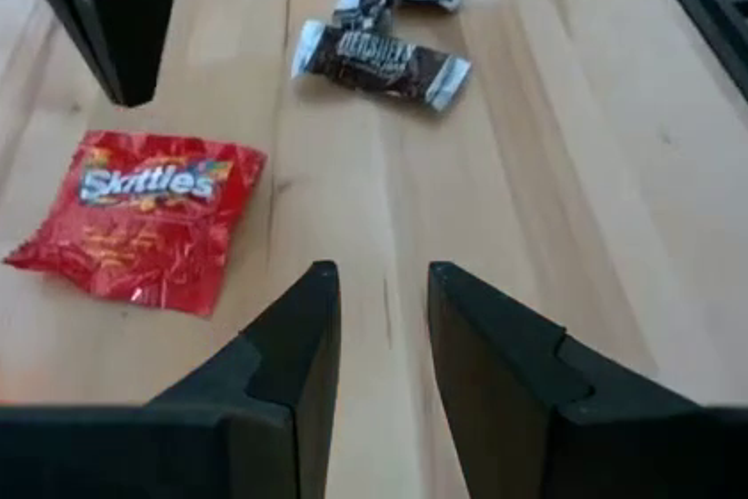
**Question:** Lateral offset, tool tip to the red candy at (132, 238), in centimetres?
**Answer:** left 8.6

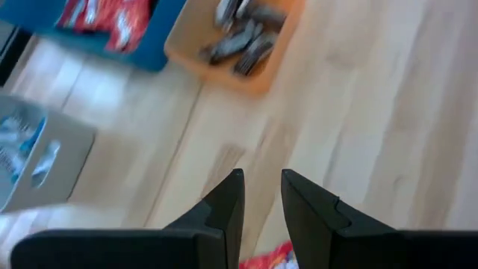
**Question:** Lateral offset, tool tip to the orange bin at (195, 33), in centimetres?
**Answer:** left 7.2

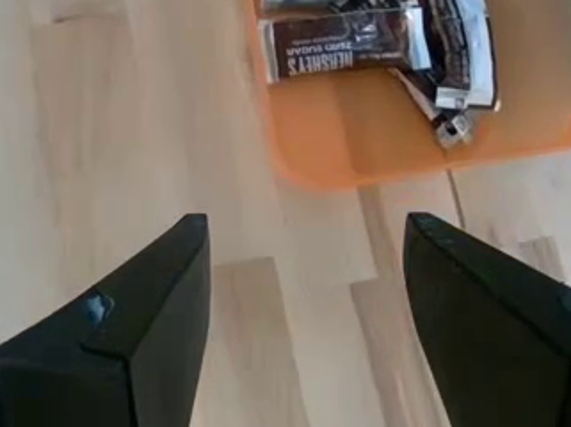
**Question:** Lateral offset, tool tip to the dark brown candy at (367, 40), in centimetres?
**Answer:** right 3.2

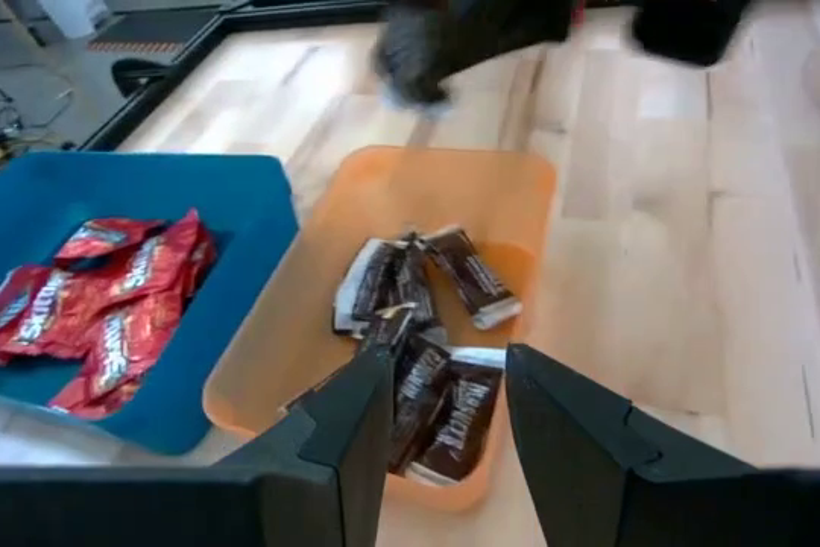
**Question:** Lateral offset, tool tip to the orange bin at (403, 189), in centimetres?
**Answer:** left 1.2

